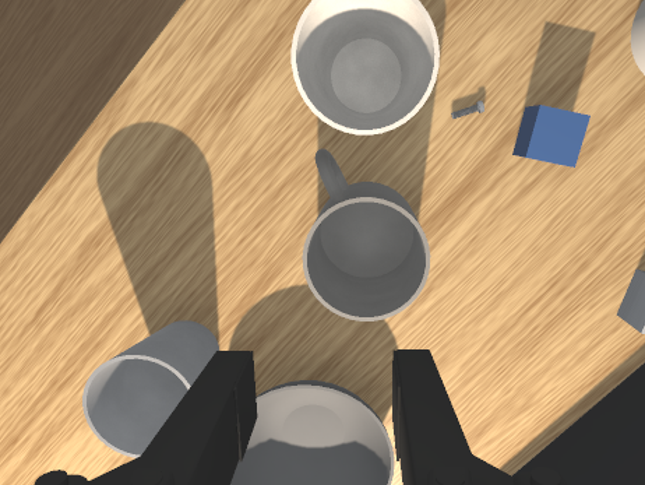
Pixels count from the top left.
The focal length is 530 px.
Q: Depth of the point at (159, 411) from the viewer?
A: 45.0 centimeters from the camera.
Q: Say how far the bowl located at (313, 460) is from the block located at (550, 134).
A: Close to 36.3 centimeters.
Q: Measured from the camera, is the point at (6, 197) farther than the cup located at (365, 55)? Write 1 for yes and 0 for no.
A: 1
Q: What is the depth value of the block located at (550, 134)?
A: The depth is 38.9 centimeters.
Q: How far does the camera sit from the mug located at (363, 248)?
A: I'd estimate 45.6 centimeters.
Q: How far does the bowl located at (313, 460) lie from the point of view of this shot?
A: Approximately 50.4 centimeters.
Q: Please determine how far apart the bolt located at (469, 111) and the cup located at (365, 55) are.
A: It comes to 9.5 centimeters.
